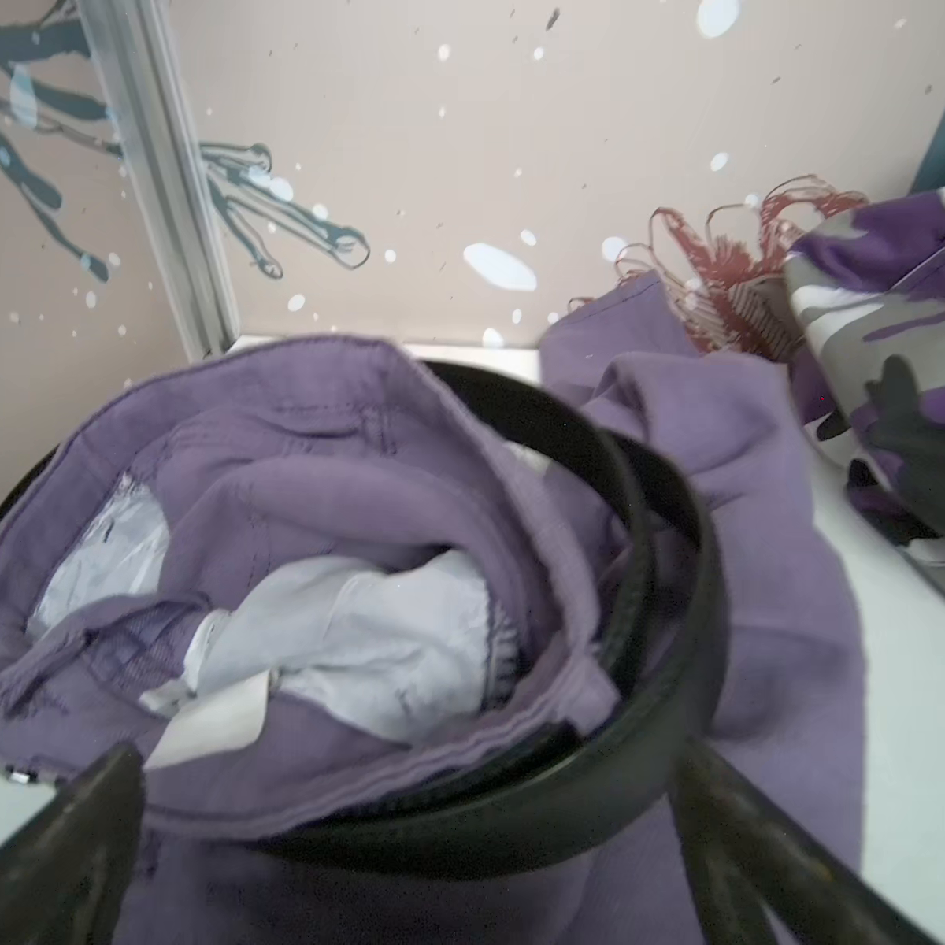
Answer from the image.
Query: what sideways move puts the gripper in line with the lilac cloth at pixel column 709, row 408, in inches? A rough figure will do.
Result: In the left-right direction, the lilac cloth at pixel column 709, row 408 is displaced from the claw by 6 in to the right.
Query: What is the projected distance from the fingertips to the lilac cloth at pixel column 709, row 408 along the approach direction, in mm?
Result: Measured along the approach axis, the fingertips are short of the lilac cloth at pixel column 709, row 408 by 167 mm.
